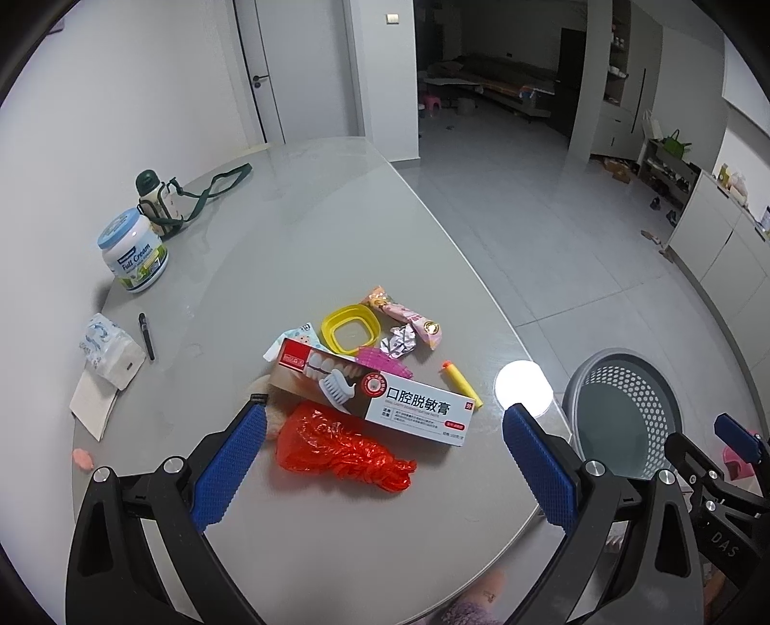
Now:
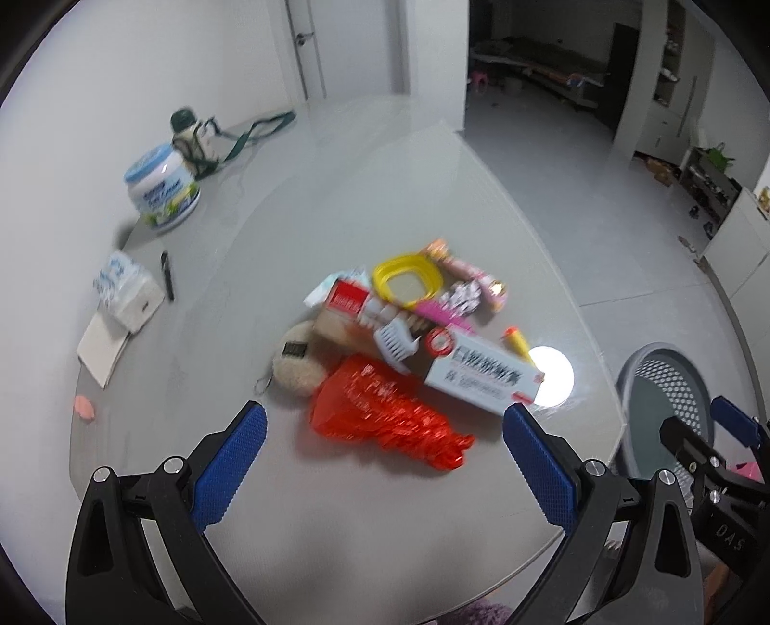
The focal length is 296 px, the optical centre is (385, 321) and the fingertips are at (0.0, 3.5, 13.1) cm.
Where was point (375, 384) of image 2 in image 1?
[324, 424]
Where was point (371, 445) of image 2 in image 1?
[328, 475]
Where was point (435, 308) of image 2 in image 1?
[372, 354]
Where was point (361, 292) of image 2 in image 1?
[306, 348]
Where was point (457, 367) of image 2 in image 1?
[391, 404]
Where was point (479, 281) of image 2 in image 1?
[413, 323]
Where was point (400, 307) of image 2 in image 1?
[338, 358]
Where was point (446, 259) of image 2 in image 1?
[385, 305]
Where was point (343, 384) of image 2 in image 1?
[296, 426]
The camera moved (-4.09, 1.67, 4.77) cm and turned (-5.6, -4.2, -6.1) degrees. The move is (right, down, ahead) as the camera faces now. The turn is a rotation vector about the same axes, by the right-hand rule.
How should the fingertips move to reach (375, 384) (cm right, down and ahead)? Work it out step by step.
Same point in image 1: (324, 424)
Lens distortion: too large to triangulate
Estimated depth ≈ 24.0 cm
Right of the camera = (x − centre x) × depth ÷ focal length = (375 − 385) × 24.0 ÷ 296 = -0.8 cm
Down from the camera = (y − centre y) × depth ÷ focal length = (384 − 321) × 24.0 ÷ 296 = 5.1 cm
Offset = (right, down, depth) − fingertips = (-0.8, 5.1, 24.0) − (0.0, 3.5, 13.1) = (-0.8, 1.6, 10.9) cm
Between the fingers? no
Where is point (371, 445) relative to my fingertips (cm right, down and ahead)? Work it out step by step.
Same point in image 1: (328, 475)
Lens distortion: too large to triangulate
Estimated depth ≈ 26.5 cm
Right of the camera ≈ -1.4 cm
Down from the camera ≈ 11.9 cm
Offset = (right, down, depth) − fingertips = (-1.4, 11.9, 26.5) − (0.0, 3.5, 13.1) = (-1.4, 8.4, 13.4) cm
Between the fingers? no
